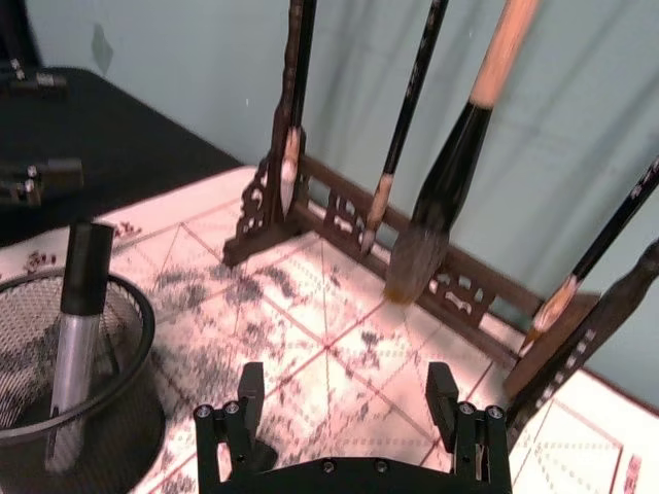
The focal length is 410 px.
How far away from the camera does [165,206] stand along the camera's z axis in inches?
16.30

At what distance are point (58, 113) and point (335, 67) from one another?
1.298 ft

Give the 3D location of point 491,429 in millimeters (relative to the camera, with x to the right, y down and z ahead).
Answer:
(51, 57, 126)

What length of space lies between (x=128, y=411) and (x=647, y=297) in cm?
34.5

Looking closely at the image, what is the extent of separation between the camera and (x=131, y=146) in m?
0.50

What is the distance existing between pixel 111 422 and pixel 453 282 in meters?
0.21

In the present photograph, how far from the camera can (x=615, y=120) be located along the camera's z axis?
0.27 meters

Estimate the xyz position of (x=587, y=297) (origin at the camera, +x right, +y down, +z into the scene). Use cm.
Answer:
(13.7, 2.7, 21.1)

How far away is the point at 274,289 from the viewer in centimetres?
34.8

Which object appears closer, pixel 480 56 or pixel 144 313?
pixel 144 313

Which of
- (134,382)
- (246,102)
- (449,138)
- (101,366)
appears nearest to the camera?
(134,382)

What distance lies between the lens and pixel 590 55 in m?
0.26

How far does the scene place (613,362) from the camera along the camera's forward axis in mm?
321

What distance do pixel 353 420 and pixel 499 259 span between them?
194mm

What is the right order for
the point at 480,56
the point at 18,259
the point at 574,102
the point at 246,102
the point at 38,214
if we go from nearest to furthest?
1. the point at 574,102
2. the point at 480,56
3. the point at 18,259
4. the point at 38,214
5. the point at 246,102

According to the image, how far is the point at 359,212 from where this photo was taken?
0.30 meters

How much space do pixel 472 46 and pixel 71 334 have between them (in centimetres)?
32.1

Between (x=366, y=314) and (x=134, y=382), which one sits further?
(x=366, y=314)

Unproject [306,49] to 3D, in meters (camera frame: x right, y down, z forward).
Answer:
(-0.013, -0.126, 0.257)

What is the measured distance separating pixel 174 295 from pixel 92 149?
26.8 centimetres

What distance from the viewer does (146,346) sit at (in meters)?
0.18

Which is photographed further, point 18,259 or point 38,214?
point 38,214

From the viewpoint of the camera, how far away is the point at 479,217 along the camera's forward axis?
0.35 metres
